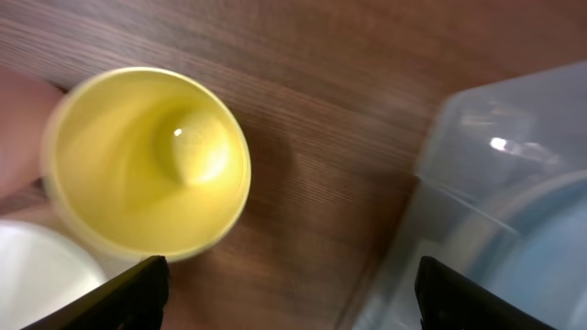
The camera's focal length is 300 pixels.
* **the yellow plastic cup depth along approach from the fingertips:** 9.3 centimetres
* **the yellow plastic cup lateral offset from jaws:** left by 8.8 centimetres
